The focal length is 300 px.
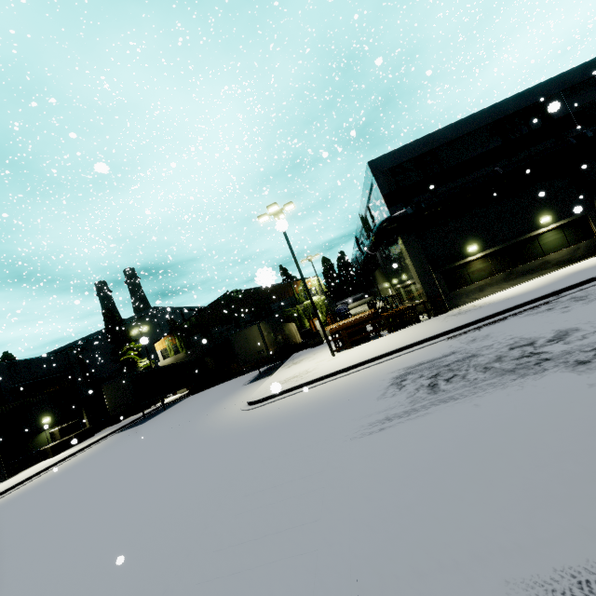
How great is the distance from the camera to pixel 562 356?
6848 mm

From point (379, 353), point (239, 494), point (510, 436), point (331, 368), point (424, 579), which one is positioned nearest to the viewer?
point (424, 579)

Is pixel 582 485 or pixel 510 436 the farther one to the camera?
pixel 510 436

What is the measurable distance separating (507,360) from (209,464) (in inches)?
347

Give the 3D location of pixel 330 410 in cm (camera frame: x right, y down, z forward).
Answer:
(102, 356, 945)

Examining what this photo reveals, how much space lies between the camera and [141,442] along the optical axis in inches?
650

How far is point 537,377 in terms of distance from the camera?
6.30 m

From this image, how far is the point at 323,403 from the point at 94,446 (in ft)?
69.8

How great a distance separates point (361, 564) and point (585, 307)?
10.8 metres

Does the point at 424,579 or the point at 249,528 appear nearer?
the point at 424,579

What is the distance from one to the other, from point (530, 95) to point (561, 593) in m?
24.9

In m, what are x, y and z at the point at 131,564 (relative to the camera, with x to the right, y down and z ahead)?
(-2.97, 4.77, 5.33)

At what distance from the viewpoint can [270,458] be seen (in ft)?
24.8

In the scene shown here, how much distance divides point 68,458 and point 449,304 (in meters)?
27.9

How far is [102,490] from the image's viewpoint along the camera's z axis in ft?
34.5

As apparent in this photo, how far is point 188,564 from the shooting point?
4719mm

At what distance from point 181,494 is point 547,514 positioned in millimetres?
7549

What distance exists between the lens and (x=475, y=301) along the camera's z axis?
1858cm

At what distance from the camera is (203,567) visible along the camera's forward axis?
4520mm

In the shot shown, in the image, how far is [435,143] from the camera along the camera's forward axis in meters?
19.1

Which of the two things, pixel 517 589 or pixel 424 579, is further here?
pixel 424 579

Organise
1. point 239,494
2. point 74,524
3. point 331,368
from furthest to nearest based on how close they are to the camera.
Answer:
point 331,368, point 74,524, point 239,494

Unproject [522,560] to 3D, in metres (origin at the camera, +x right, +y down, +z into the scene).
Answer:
(2.16, 2.52, 2.87)
